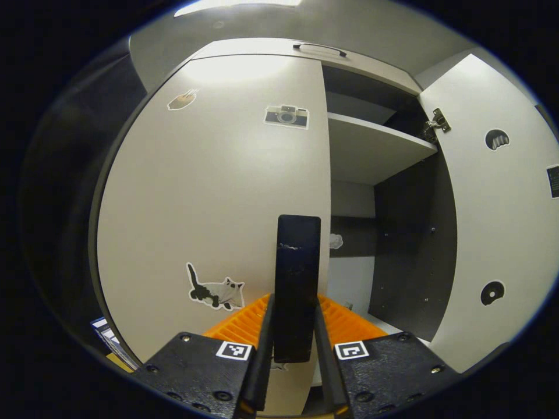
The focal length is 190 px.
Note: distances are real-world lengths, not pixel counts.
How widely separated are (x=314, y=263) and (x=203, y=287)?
0.099m

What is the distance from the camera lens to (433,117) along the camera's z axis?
218 mm

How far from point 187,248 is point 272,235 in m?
0.077

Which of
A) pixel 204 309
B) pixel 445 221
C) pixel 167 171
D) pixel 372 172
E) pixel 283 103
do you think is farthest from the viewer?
pixel 372 172

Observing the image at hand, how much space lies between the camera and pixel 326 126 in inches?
7.25

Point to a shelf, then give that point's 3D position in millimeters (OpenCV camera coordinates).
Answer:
[376, 148], at (175, -128, 290)

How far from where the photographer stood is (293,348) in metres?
0.108

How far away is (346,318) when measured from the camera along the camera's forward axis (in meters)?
0.093

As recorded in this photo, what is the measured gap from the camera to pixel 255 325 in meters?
0.093

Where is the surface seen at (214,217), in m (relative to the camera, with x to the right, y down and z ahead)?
(-0.056, 0.008, 0.154)

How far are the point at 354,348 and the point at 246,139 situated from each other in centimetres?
20.0

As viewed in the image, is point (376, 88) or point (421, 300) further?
point (376, 88)

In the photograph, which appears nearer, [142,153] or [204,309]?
[204,309]

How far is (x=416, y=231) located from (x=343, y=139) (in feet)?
0.855

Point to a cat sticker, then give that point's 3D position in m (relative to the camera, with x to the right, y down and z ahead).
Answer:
[216,289], at (-0.056, 0.078, 0.141)

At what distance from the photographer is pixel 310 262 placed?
11.9 cm

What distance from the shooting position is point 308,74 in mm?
209

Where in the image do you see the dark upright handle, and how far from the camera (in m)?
[297, 273], 0.118 m

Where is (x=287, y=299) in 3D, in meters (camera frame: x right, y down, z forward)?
(0.005, 0.071, 0.116)

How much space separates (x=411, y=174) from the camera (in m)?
0.334

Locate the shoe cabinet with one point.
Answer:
(294,52)
